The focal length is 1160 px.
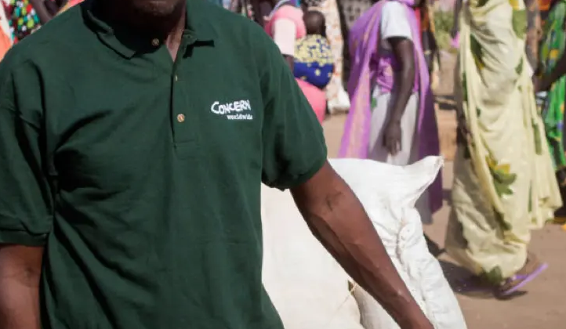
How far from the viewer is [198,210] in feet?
6.27

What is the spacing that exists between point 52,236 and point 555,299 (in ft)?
15.4

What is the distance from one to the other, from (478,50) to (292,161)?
4.15 metres

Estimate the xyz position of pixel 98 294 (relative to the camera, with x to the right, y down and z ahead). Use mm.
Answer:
(-296, 208, 1891)

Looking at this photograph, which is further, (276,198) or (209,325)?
(276,198)

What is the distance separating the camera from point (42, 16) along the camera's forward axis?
19.3 ft

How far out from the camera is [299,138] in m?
2.10

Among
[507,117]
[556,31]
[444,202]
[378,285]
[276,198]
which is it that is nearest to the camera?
[378,285]

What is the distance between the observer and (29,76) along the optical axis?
1847 mm

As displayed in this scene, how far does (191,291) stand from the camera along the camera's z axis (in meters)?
1.92

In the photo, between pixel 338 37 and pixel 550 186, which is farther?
pixel 338 37

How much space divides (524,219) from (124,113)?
4.49m

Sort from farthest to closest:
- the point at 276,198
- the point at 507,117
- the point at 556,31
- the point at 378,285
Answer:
1. the point at 556,31
2. the point at 507,117
3. the point at 276,198
4. the point at 378,285

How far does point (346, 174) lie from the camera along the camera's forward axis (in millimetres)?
3703

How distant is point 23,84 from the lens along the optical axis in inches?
72.5

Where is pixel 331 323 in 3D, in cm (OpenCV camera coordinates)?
(14, 46, 336)

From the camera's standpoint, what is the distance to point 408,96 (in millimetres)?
6118

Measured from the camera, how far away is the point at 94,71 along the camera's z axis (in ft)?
6.13

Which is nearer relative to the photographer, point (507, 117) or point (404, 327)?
point (404, 327)

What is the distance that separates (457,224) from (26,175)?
14.8 feet

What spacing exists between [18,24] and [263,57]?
374cm

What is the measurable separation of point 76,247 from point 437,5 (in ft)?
56.7

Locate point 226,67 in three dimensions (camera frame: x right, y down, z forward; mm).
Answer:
(-97, -165, 1974)
